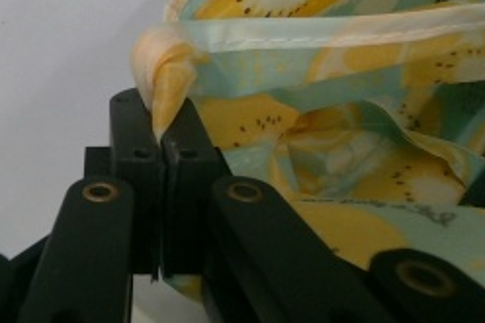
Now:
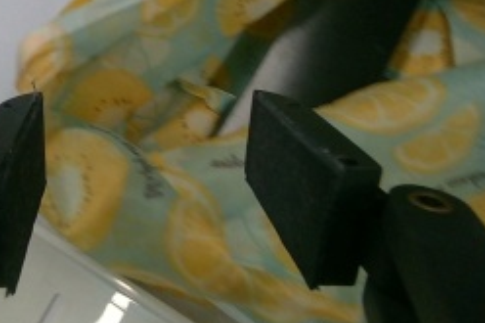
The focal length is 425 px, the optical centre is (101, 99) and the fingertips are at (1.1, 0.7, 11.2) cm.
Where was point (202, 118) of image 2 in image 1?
[442, 189]
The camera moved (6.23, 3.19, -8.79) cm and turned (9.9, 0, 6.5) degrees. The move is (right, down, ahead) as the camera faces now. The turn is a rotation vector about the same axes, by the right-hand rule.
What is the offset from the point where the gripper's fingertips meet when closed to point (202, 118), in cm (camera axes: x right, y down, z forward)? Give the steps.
Match in image 1: (442, 189)
Lens distortion: small
Corrected for the turn = (442, 189) rotated by (-9.9, 0, -6.5) degrees = (470, 227)
Disparity in x = 470 − 202 = 268 px
Pixels from centre = 470 − 101 = 369 px
Depth = (focal length × move right − pixels from centre × move ahead) / disparity = (425 × 6.23 − 369 × (-8.79)) / 268 = (2647.75 − (-3243.51)) / 268 = 5891.26 / 268 = 22.0 cm
Right of the camera = (x − centre x) × depth / focal length = (202 − 101) × 22.0 / 425 = 5.2 cm
Down from the camera = (y − centre y) × depth / focal length = (118 − 99) × 22.0 / 425 = 1.0 cm
From the fingertips = (right, down, depth) − fingertips = (5.2, 1.0, 22.0) − (1.1, 0.7, 11.2) = (4.1, 0.3, 10.8) cm
Is that point where the fingertips would close? no
